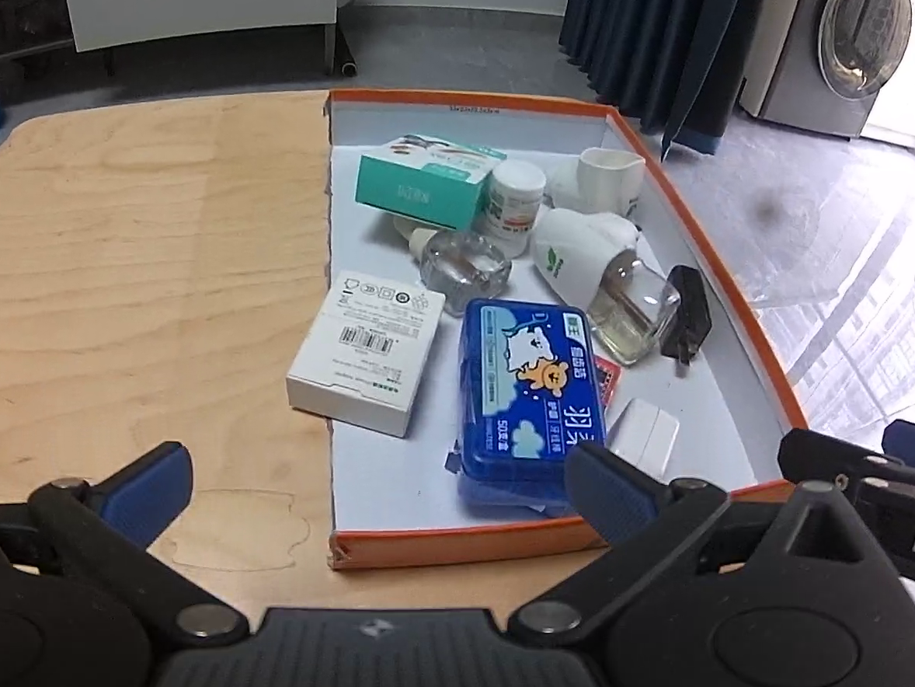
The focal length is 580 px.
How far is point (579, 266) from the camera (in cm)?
30.4
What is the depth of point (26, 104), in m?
1.29
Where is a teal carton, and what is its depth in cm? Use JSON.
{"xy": [422, 185], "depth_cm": 32.0}
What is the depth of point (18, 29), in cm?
114.3
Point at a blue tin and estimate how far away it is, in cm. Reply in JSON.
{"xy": [535, 387], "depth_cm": 23.1}
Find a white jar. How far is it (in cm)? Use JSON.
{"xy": [516, 204], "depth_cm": 32.7}
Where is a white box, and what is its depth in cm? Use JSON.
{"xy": [364, 360], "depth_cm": 27.0}
